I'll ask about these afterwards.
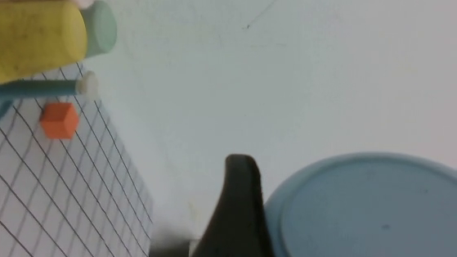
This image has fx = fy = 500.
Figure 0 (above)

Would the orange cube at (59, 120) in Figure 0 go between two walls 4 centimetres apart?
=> No
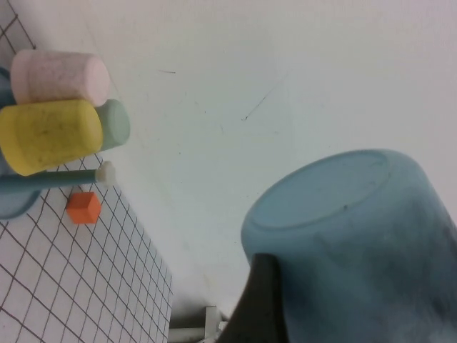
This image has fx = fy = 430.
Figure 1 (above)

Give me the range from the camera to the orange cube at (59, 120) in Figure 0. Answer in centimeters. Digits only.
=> 72.0
